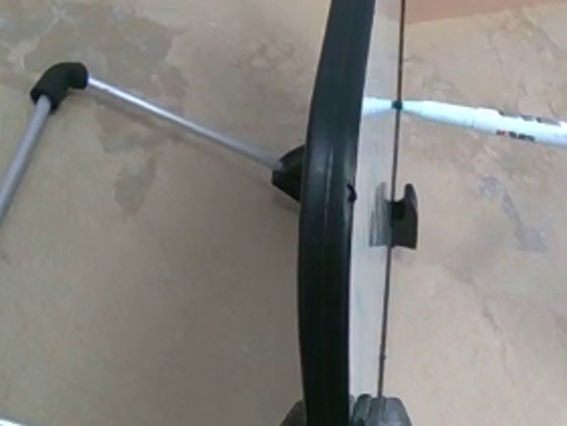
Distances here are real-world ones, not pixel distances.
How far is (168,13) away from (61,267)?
16.4 centimetres

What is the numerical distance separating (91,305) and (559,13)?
565 mm

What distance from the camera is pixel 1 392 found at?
0.267 m

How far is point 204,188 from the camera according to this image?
366 mm

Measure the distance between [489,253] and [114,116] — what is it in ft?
0.689

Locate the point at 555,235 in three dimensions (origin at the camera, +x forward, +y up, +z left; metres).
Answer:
(0.510, -0.013, -0.165)

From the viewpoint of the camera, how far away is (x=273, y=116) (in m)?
0.422

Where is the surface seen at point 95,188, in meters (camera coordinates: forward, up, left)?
(0.334, 0.008, 0.068)

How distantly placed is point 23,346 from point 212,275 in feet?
0.271

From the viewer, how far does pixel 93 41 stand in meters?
0.383

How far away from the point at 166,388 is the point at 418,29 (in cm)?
33.9

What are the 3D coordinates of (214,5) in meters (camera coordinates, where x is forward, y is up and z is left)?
(0.447, 0.103, 0.032)

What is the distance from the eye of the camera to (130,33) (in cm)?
39.9

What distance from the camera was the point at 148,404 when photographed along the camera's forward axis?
29.1cm

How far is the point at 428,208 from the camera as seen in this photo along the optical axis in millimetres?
450

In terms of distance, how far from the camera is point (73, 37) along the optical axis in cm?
37.7

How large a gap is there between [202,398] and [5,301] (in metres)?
0.072

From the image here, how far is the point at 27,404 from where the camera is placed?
0.269 m
